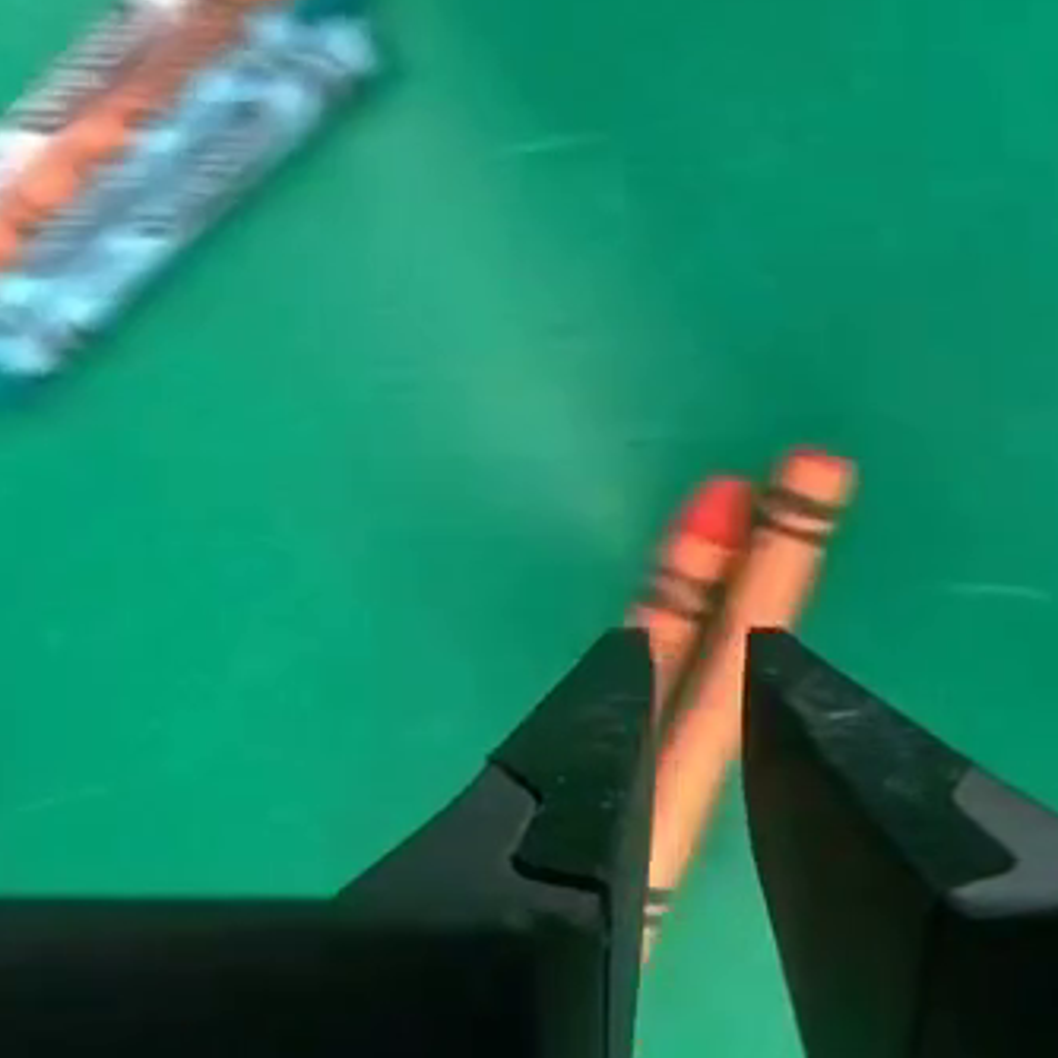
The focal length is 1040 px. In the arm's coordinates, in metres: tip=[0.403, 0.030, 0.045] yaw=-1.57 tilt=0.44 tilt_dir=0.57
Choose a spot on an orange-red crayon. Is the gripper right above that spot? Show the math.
Orange-red crayon: at (809, 489)
Going straight down, the gripper lands at: (765, 639)
Error right in the picture ~ 0.006 m
Error up in the picture ~ 0.022 m
Picture right, in the arm's axes = (cos(yaw), sin(yaw)) = (cos(-1.57), sin(-1.57)) = (0.001, -1.000)
Picture up, in the arm's axes = (-sin(yaw), cos(yaw)) = (1.000, 0.001)
Move = error right * picture right + error up * picture up = 0.006 * (0.001, -1.000) + 0.022 * (1.000, 0.001) = (0.022, -0.006) m
New position = tip + move = (0.403, 0.030) + (0.022, -0.006) = (0.425, 0.024) m
Distance to move = sqrt(0.022**2 + (-0.006)**2) = 0.023 m
Lined up (within 0.02 m)? 0.023 >= 0.02, so no
